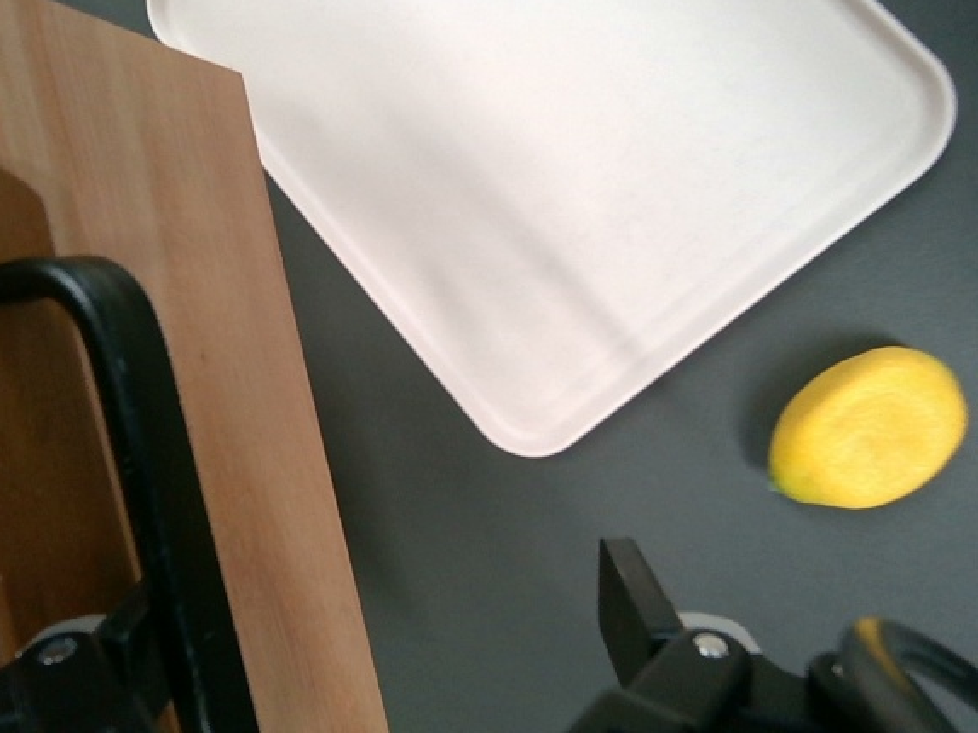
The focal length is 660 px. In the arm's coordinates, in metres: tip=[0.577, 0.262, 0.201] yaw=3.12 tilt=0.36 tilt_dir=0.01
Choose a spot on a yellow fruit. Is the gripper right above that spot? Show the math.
Yellow fruit: at (869, 427)
Spot straight below the gripper: (565, 367)
Offset right in the image ≈ 0.138 m
Offset up in the image ≈ -0.014 m
Image right, in the arm's axes = (cos(yaw), sin(yaw)) = (cos(3.12), sin(3.12)) = (-1.000, 0.022)
Image up, in the arm's axes = (-sin(yaw), cos(yaw)) = (-0.022, -1.000)
Move = offset right × image right + offset up × image up = 0.138 × (-1.000, 0.022) + (-0.014) × (-0.022, -1.000) = (-0.138, 0.017) m
New position = tip + move = (0.577, 0.262) + (-0.138, 0.017) = (0.439, 0.279) m
Distance to move = √((-0.138)² + 0.017²) = 0.139 m
Lined up (within 0.02 m)? 0.139 ≥ 0.02, so no
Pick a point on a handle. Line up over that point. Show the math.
Handle: at (143, 408)
Spot straight below the gripper: (565, 367)
Offset right in the image ≈ -0.020 m
Offset up in the image ≈ 0.047 m (measured in the arm's xy plane; from this camera angle, the point appears below the landing spot)
Image right, in the arm's axes = (cos(yaw), sin(yaw)) = (cos(3.12), sin(3.12)) = (-1.000, 0.022)
Image up, in the arm's axes = (-sin(yaw), cos(yaw)) = (-0.022, -1.000)
Move = offset right × image right + offset up × image up = -0.020 × (-1.000, 0.022) + 0.047 × (-0.022, -1.000) = (0.019, -0.047) m
New position = tip + move = (0.577, 0.262) + (0.019, -0.047) = (0.596, 0.215) m
Distance to move = √(0.019² + (-0.047)²) = 0.051 m
Lined up to begin with (within 0.02 m)? 0.051 ≥ 0.02, so no
